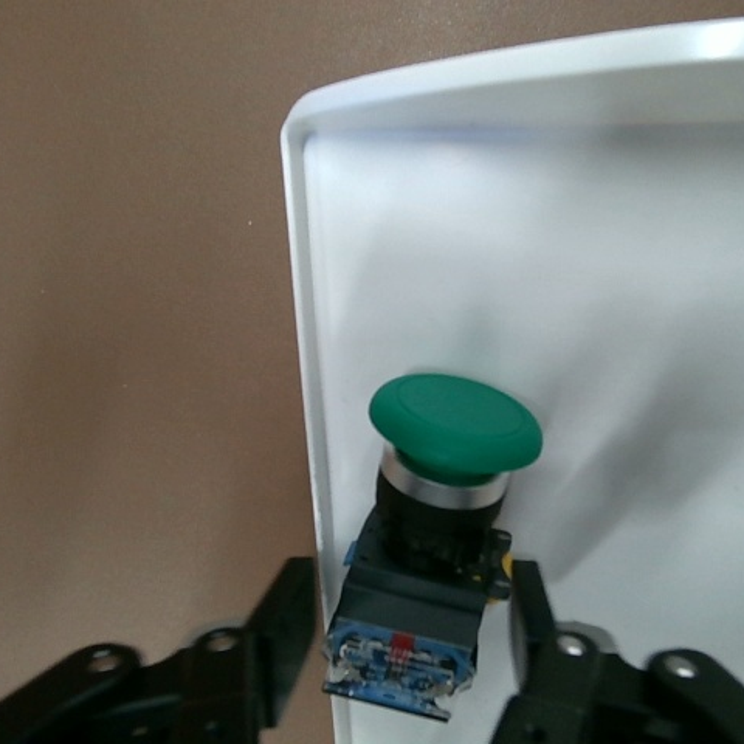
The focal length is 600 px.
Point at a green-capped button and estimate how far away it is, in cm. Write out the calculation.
Position in the image: (456, 430)
Edge pixels: (377, 428), (540, 428)
Span in the image = 540 - 377 = 163 px
Physical span ≈ 3.8 cm
Distance from the camera = focal length × physical span / span in the image = 600 × 3.8 / 163 = 14.0 cm
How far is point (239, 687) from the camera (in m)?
0.104
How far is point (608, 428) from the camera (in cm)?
15.2
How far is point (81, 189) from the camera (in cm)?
22.3
